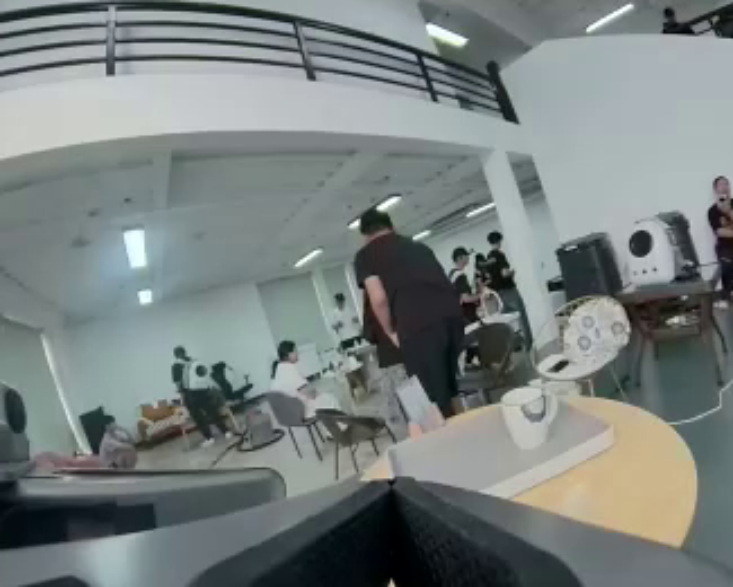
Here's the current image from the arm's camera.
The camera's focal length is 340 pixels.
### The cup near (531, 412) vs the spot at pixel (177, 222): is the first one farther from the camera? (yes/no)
No.

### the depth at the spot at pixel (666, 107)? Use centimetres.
It's roughly 272.2 centimetres from the lens.

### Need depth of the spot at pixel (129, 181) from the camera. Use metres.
2.400 metres from the camera.

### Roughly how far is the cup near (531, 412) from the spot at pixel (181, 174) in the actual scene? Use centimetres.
Roughly 305.1 centimetres in a straight line.

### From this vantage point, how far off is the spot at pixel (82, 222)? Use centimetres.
Somewhere near 260.8 centimetres.

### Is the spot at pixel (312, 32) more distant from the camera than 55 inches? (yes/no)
Yes.

